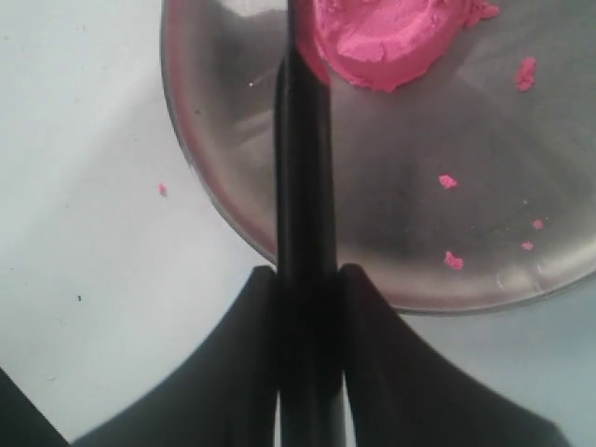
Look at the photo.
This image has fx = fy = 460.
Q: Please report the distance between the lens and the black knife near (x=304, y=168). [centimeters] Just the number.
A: 10.4
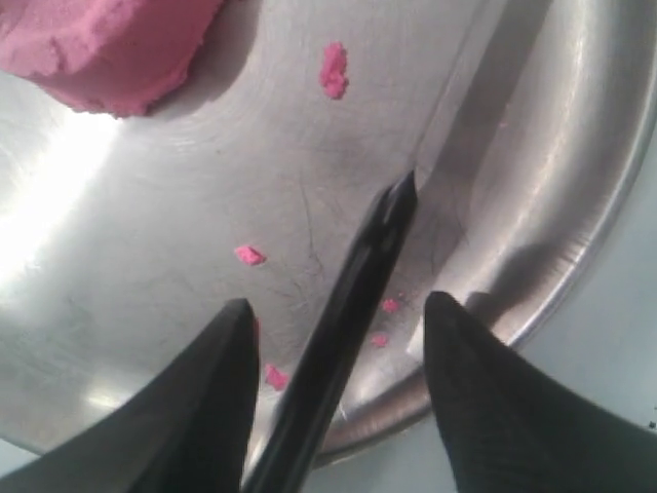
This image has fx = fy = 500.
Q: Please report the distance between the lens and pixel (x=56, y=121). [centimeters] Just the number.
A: 14.8
